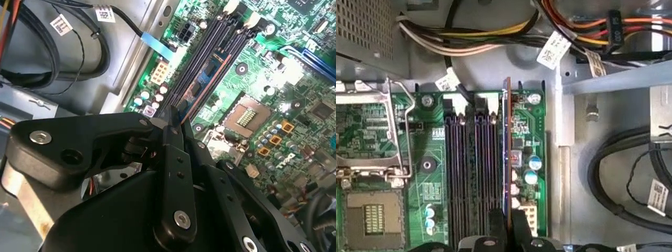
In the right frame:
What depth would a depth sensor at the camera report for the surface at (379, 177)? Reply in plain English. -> Approximately 21.4 centimetres.
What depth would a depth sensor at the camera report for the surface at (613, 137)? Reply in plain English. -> Approximately 23.7 centimetres.
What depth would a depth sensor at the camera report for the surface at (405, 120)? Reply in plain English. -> Approximately 20.3 centimetres.
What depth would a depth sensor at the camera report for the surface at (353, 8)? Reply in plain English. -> Approximately 12.4 centimetres.
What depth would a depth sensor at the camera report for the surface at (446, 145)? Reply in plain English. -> Approximately 21.3 centimetres.
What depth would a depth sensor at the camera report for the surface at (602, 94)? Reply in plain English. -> Approximately 23.5 centimetres.
